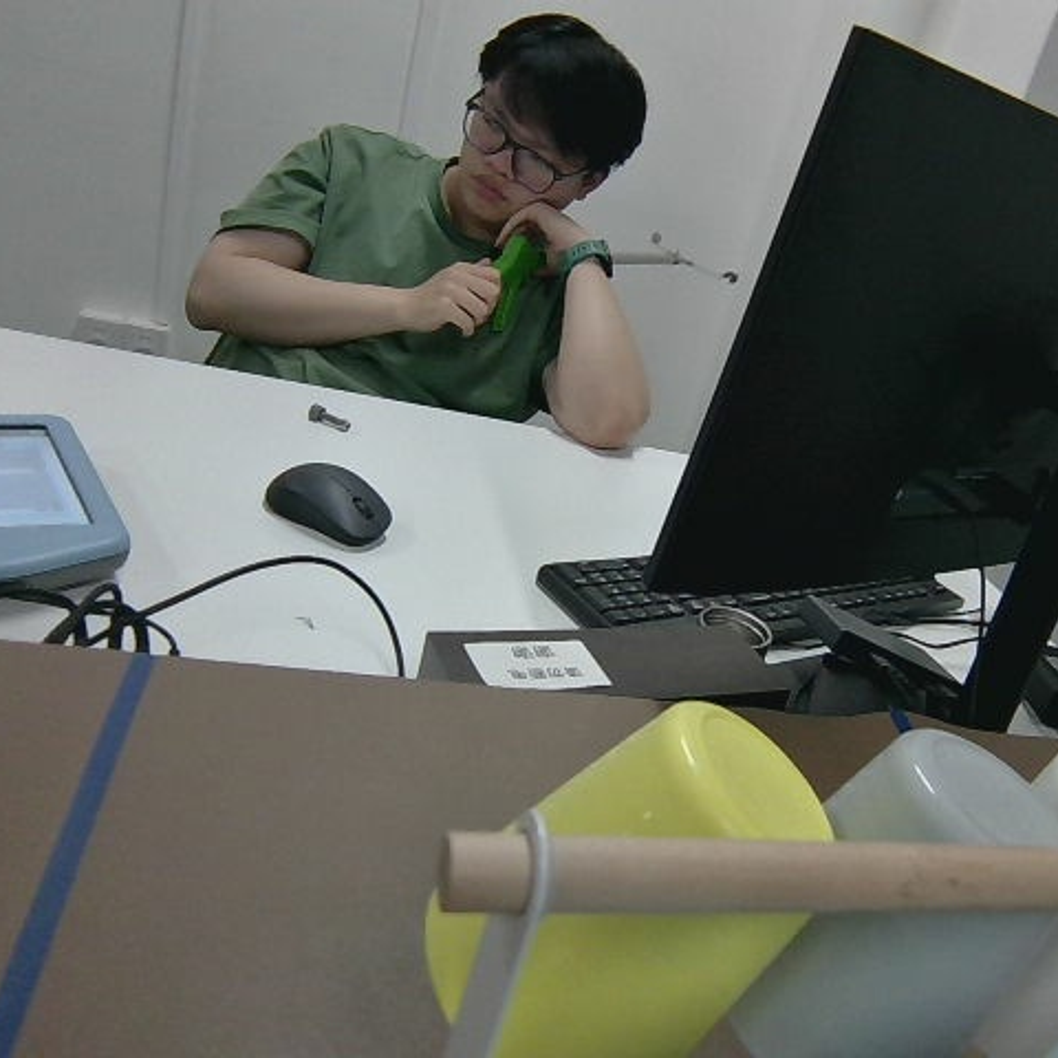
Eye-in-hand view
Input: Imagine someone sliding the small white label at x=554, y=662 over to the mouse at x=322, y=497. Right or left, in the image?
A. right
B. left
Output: B
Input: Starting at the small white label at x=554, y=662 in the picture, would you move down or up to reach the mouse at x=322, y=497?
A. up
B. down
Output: A
